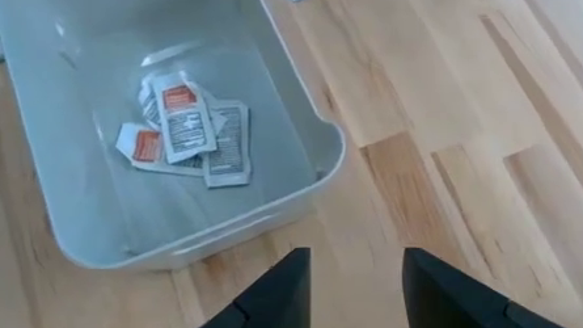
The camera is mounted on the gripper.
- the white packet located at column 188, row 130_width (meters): 0.032
